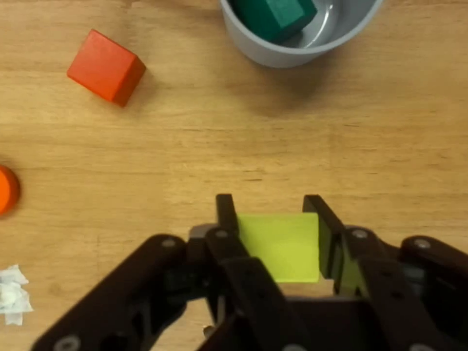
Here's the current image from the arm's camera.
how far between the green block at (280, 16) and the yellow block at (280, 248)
12.8 cm

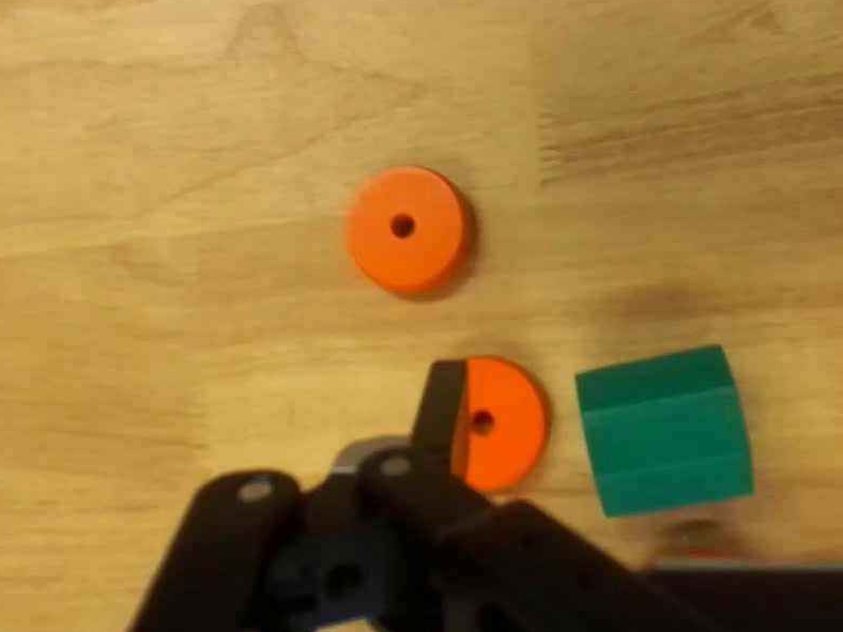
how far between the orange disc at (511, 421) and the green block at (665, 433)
4.7 cm

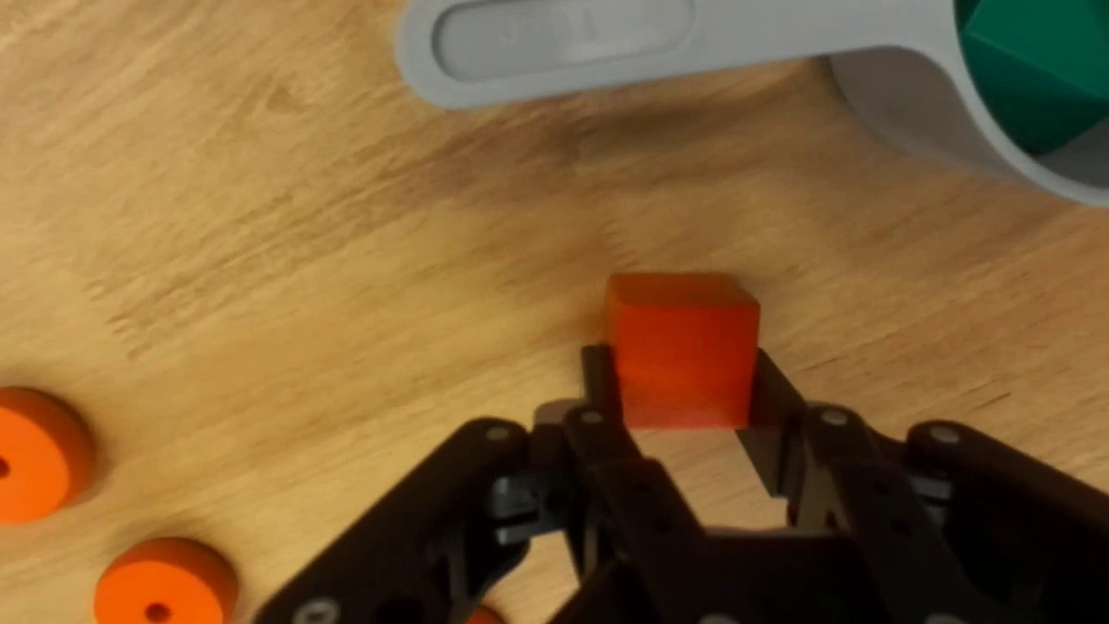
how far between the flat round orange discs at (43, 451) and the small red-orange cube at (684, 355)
16.5 cm

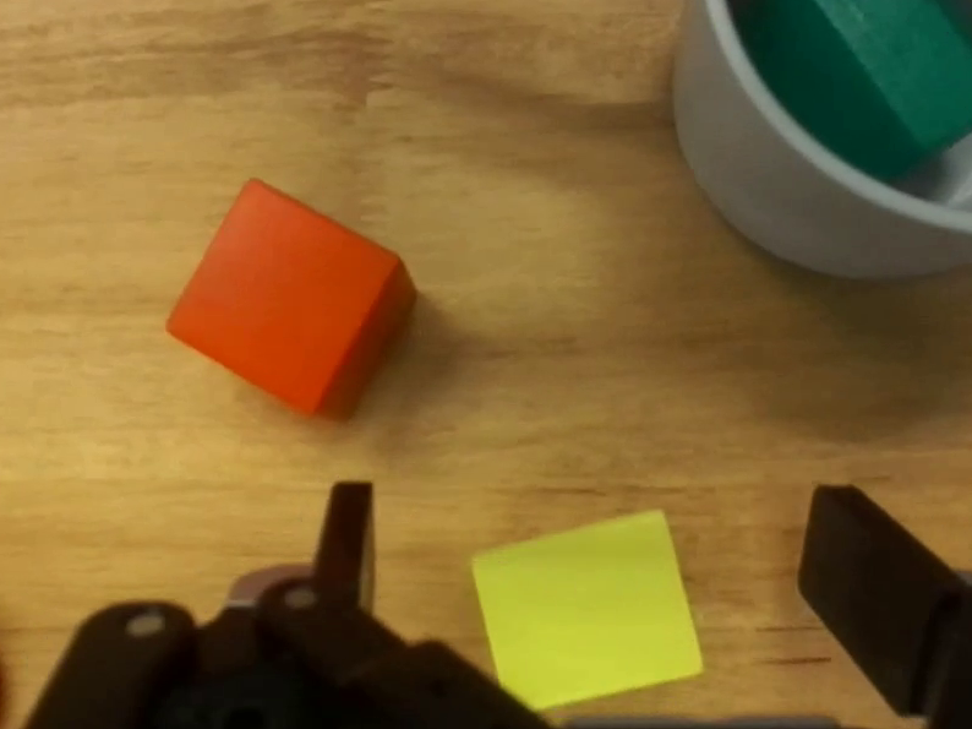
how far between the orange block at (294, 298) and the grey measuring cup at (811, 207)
8.6 cm

